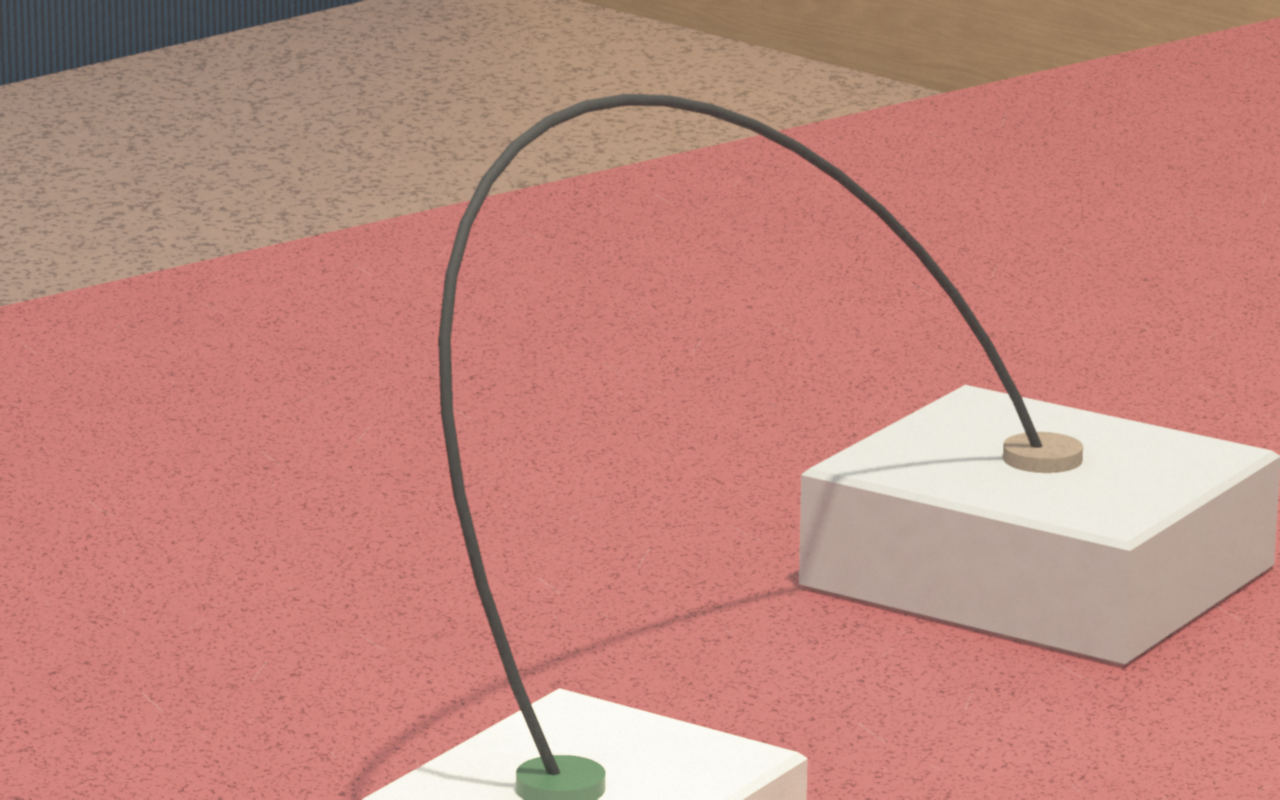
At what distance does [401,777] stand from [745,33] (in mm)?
3576

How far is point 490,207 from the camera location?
1.897 metres

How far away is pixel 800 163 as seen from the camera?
1.961 m

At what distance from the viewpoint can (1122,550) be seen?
1.424 meters

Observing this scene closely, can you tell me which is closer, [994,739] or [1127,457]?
[994,739]

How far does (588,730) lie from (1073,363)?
443 millimetres

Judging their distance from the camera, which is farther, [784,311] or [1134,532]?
[784,311]

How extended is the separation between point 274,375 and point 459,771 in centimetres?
42.4

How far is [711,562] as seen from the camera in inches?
59.84

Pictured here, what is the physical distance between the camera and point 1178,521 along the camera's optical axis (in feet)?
4.752

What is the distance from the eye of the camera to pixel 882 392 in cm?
168.2

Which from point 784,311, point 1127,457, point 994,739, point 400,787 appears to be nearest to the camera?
point 400,787

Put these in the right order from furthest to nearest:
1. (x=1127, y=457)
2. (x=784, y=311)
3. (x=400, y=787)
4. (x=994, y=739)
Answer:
(x=784, y=311) → (x=1127, y=457) → (x=994, y=739) → (x=400, y=787)

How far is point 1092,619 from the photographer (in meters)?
1.438

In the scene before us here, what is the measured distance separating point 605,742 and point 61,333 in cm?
48.8

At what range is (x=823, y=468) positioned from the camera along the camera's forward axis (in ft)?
4.870

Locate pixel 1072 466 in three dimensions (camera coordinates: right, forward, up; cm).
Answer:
(13.8, 148.5, -2.1)

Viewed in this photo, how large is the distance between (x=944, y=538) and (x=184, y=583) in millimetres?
246

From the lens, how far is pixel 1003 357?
1721 mm

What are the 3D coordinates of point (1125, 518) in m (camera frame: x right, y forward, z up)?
(0.151, 1.444, -0.037)

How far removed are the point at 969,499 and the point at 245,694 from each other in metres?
0.236

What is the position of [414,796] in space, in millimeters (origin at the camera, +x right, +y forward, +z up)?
(-62, 1278, -109)
